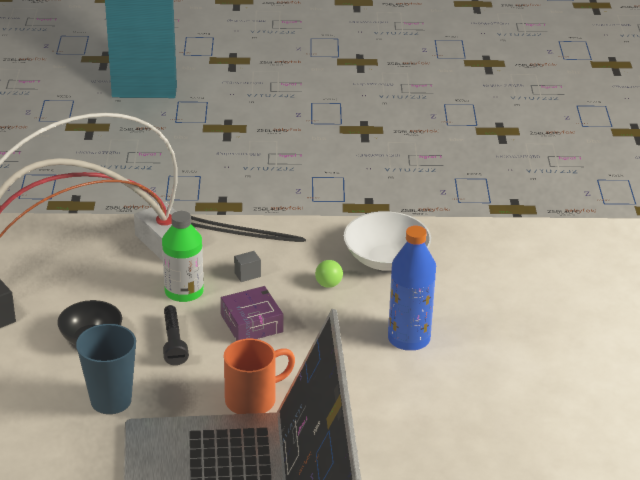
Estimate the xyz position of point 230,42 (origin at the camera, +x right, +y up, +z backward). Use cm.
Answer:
(-26.6, 58.6, -457.1)

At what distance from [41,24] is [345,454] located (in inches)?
118.43

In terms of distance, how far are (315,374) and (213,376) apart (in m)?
0.250

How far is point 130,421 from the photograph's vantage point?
220.2 cm

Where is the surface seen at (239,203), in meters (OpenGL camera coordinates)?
(-0.204, 0.092, -3.897)

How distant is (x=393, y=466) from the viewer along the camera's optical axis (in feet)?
7.069

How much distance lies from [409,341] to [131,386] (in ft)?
1.411

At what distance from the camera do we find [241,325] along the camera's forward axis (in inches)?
92.24

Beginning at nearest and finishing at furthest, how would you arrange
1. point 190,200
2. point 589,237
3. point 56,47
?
point 589,237 < point 190,200 < point 56,47

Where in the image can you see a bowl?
(86,318)

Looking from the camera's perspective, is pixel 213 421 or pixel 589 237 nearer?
pixel 213 421

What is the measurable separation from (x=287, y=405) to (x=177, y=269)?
1.118 ft

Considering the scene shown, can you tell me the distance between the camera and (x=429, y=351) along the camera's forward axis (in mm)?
2357

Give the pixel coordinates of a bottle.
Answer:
(412,293)

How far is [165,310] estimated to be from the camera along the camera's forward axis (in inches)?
93.96

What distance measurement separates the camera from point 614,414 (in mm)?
2250

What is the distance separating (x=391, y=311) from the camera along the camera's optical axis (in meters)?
2.338

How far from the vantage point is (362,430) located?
7.259 feet
